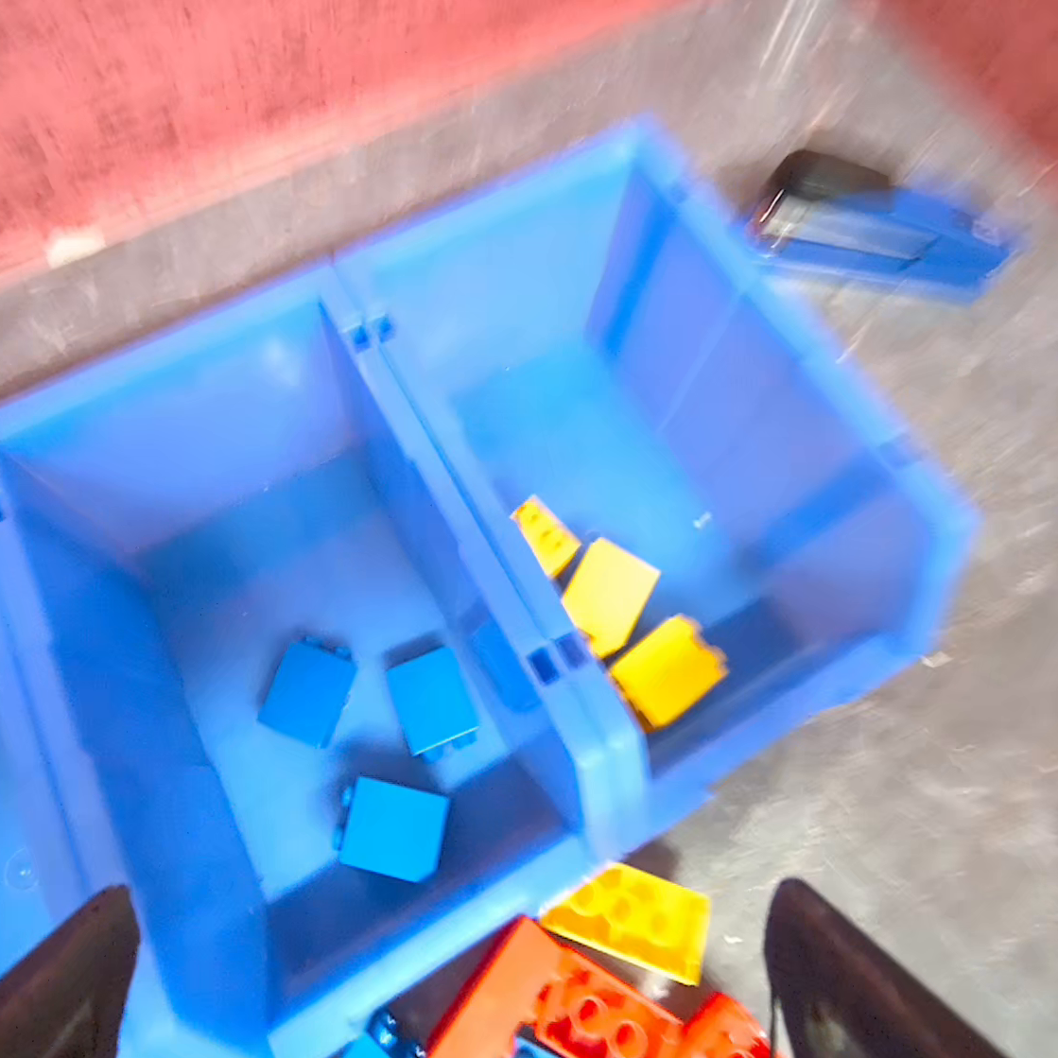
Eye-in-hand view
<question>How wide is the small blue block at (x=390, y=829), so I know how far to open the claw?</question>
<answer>Just about 4.0 cm.</answer>
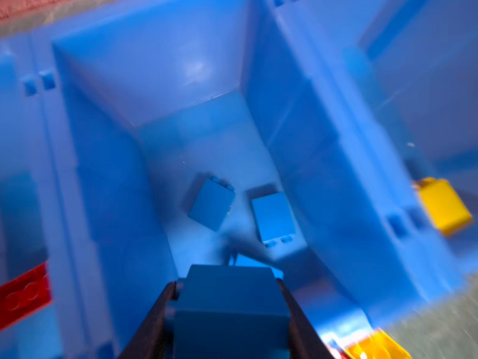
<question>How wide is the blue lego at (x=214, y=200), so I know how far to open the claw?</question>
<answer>Just about 3.2 cm.</answer>
